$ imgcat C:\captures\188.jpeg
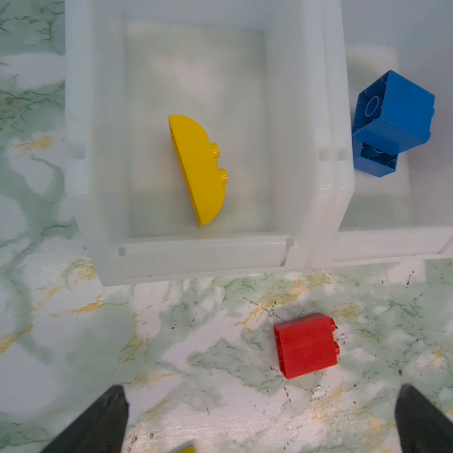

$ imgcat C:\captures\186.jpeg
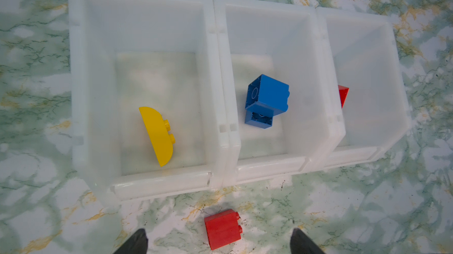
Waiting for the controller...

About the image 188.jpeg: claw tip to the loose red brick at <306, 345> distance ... 12.0 centimetres
